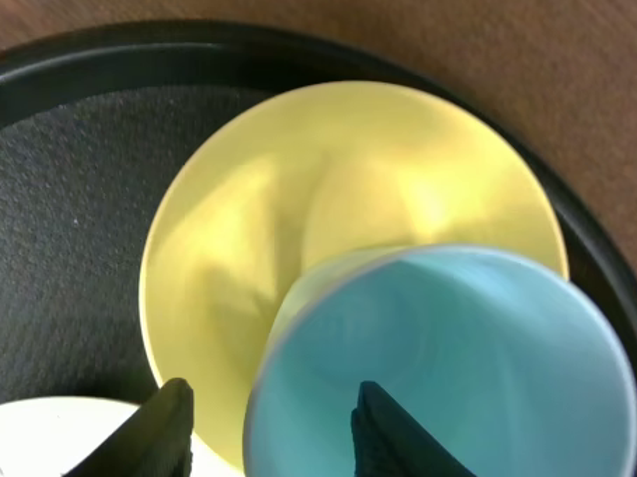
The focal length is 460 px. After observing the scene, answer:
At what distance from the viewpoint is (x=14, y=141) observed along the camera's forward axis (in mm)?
160

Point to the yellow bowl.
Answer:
(289, 209)

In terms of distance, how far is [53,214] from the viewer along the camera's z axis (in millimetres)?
163

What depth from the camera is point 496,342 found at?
139 mm

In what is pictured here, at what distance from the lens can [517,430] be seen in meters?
0.127

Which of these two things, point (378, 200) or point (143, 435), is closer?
point (143, 435)

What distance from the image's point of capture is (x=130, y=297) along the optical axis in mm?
168

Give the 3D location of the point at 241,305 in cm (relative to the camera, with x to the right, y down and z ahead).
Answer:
(-2.9, 2.5, 16.5)

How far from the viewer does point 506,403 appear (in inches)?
5.24

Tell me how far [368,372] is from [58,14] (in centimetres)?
18.0

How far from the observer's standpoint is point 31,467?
16.0 cm

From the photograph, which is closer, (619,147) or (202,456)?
(202,456)

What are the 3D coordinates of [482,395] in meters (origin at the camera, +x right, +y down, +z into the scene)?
(0.048, 0.047, 0.140)

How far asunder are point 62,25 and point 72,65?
2.8cm

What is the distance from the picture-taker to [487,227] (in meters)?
0.153

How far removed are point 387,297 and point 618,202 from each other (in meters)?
0.105

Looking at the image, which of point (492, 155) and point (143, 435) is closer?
point (143, 435)

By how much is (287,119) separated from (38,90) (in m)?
0.095
